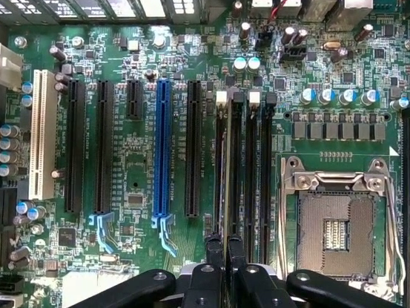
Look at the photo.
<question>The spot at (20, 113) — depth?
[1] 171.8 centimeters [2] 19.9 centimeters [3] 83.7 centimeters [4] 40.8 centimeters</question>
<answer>[2]</answer>
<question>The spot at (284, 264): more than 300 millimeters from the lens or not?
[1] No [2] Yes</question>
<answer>[1]</answer>
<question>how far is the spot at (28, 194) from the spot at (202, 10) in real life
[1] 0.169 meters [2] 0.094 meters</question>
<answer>[1]</answer>
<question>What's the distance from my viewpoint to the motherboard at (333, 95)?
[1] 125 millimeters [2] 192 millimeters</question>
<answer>[2]</answer>
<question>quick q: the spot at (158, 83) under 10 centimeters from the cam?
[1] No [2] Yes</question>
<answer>[1]</answer>
